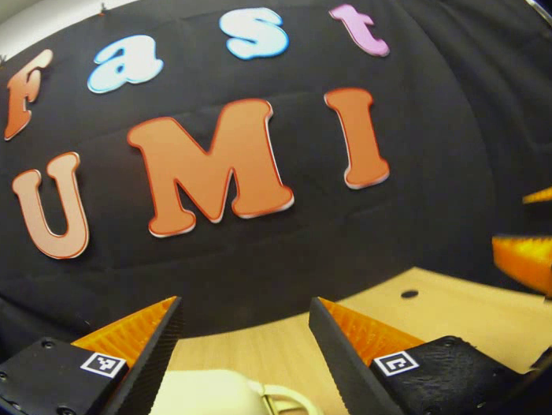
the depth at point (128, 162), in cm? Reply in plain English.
Along the camera's viewing axis, point (128, 162) is 59.7 cm out.

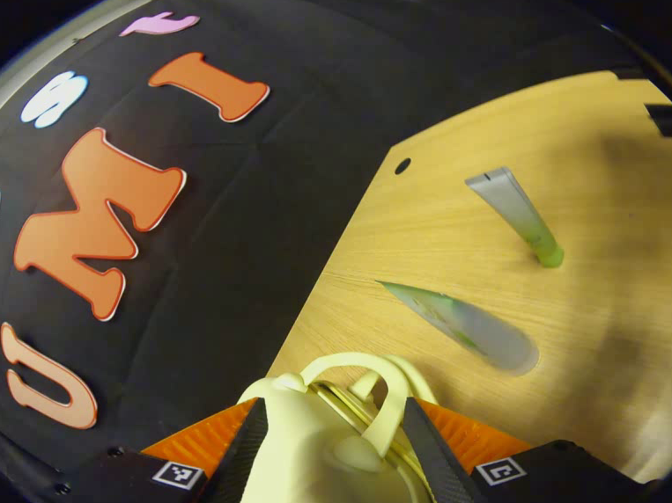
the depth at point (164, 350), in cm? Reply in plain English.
Along the camera's viewing axis, point (164, 350) is 54.1 cm out.

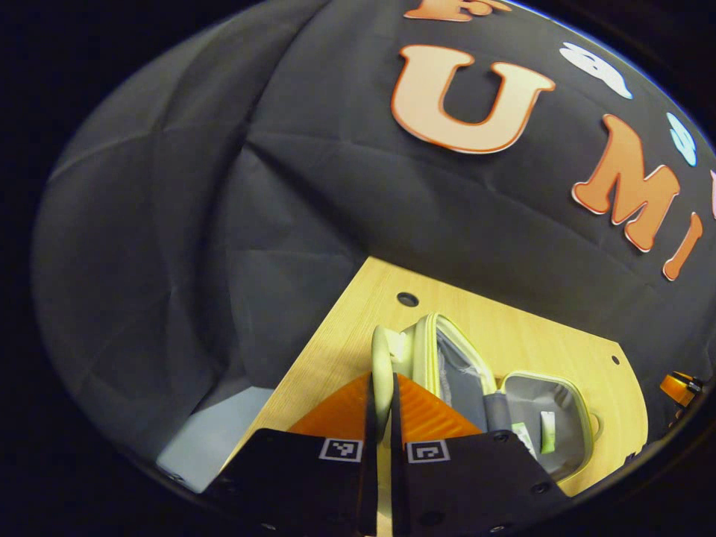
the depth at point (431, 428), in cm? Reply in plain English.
Along the camera's viewing axis, point (431, 428) is 7.7 cm out.

